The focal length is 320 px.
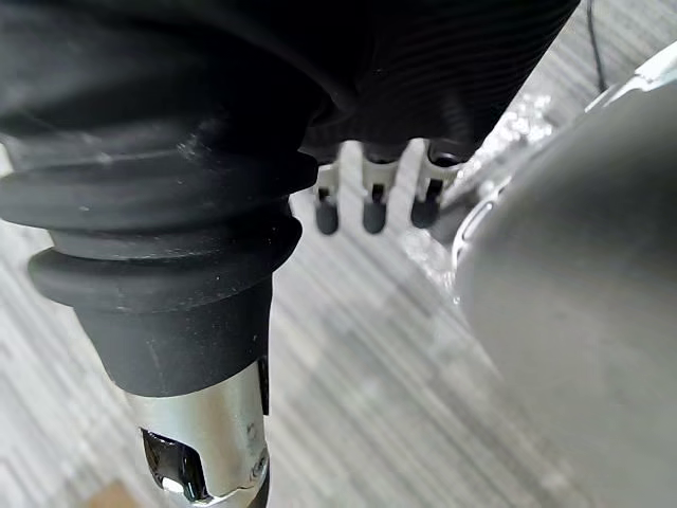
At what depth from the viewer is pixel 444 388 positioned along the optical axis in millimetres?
618

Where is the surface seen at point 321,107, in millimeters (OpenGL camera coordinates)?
(-2, 34, -68)

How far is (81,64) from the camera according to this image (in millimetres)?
41

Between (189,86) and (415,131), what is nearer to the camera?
(189,86)

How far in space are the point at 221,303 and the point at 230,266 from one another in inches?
0.41

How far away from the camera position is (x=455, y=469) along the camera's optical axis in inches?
24.21

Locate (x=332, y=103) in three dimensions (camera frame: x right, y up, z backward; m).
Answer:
(0.001, 0.035, -0.068)

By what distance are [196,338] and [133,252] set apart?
0.022 metres

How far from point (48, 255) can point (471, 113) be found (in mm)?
107

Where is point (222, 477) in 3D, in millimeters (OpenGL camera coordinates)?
(-31, -60, -92)

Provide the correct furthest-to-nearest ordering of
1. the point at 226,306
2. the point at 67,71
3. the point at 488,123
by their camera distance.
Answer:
1. the point at 488,123
2. the point at 226,306
3. the point at 67,71

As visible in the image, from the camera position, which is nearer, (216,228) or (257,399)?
(216,228)

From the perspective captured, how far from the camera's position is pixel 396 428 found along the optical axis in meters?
0.636

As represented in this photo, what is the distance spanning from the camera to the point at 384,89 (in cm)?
7.5

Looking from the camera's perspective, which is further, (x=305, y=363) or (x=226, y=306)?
(x=305, y=363)

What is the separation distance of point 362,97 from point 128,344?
7.6cm

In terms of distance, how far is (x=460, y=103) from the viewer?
84 mm

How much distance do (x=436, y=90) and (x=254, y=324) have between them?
0.072 meters

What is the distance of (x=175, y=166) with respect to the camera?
51 mm

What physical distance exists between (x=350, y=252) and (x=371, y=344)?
18.9 centimetres

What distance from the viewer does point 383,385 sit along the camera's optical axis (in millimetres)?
638

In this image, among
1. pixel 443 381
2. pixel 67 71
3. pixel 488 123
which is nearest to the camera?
pixel 67 71

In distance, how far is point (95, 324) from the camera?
66 mm
